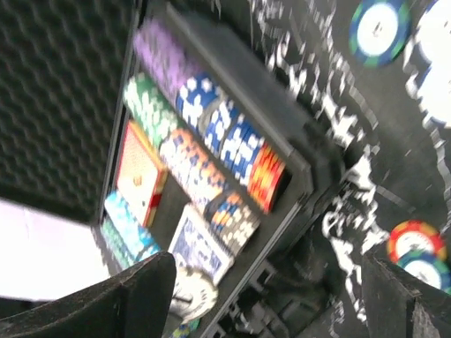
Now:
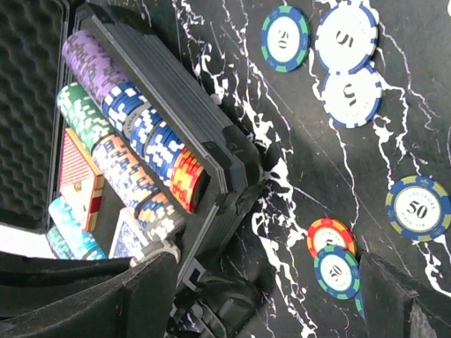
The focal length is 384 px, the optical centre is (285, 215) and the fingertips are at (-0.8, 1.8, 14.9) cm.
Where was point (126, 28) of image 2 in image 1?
[199, 19]
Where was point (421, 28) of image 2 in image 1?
out of view
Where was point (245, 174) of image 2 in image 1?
[329, 173]
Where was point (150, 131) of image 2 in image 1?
[228, 126]
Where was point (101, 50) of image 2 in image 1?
[175, 42]
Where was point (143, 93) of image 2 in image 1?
[220, 87]
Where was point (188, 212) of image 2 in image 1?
[265, 211]
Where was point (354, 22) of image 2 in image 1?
out of view
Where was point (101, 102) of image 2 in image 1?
[174, 96]
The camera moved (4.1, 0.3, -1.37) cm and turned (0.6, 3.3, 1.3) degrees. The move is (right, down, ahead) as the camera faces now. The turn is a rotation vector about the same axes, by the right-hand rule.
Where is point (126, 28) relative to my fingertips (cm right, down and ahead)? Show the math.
Same point in image 1: (199, 19)
Lens distortion: small
With the camera's turn undone = (199, 19) rotated by (-0.6, -3.3, -1.3) degrees = (172, 23)
Parallax in x = 172 - 126 = 46 px
Pixels from centre = 172 - 285 = -113 px
Depth = (focal length · move right - pixels from centre · move ahead) / parallax = (384 · 4.1 - (-113) · (-1.37)) / 46 = (1574.4 - 154.81) / 46 = 1419.59 / 46 = 30.9 cm
Right of the camera ≈ -12.9 cm
Down from the camera ≈ -15.2 cm
Offset = (right, down, depth) - fingertips = (-12.9, -15.2, 30.9) - (-0.8, 1.8, 14.9) = (-12.1, -17.0, 16.0) cm
Would the fingertips close on that exact spot? no
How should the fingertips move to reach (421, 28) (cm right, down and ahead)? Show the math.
Same point in image 1: out of view, so can't triangulate
Depth ≈ 19.6 cm
Right of the camera ≈ 7.0 cm
Down from the camera ≈ -9.7 cm
Offset = (right, down, depth) - fingertips = (7.0, -9.7, 19.6) - (-0.8, 1.8, 14.9) = (7.8, -11.5, 4.7) cm
Would the fingertips close on that exact spot? no
